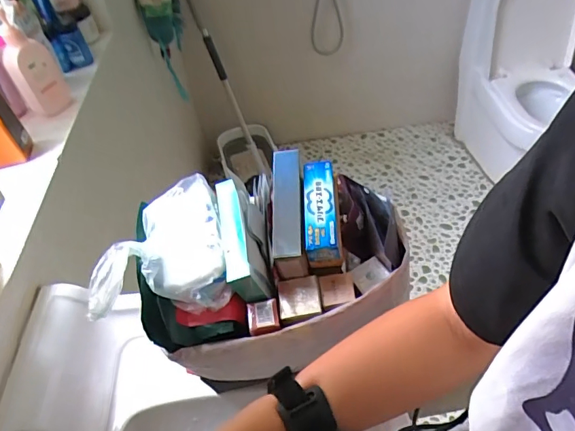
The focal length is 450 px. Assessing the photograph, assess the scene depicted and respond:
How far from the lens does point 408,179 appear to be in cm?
203.4

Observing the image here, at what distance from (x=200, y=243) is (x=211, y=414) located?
10.93 inches

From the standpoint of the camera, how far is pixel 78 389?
58.3 cm

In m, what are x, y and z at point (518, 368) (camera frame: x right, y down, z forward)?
(0.131, 0.086, 0.254)

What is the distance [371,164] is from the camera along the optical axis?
215.0 centimetres

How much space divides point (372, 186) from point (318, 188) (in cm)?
162.5

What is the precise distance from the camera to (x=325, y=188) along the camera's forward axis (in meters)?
0.462

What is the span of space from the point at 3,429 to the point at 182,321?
25.9 cm

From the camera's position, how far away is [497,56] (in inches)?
69.60

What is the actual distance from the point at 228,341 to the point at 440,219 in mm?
1586

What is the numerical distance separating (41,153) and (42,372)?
1.280 ft

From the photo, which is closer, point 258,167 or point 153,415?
point 153,415

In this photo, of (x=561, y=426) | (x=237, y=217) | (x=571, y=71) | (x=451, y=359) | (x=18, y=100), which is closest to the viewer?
(x=561, y=426)

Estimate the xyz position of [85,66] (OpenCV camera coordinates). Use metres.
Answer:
(-0.444, -0.328, 0.986)

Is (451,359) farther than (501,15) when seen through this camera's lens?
No

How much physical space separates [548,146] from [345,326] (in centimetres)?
26.4

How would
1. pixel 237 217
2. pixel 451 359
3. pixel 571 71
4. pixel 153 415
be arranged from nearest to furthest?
pixel 451 359
pixel 237 217
pixel 153 415
pixel 571 71

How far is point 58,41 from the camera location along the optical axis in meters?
0.909

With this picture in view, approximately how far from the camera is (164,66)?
153.9 cm

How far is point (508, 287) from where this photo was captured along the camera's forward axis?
0.286 meters

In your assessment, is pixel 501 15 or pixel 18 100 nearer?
pixel 18 100

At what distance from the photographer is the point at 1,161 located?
0.732 meters

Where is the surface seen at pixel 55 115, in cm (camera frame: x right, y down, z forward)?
(-44.1, -18.9, 85.4)
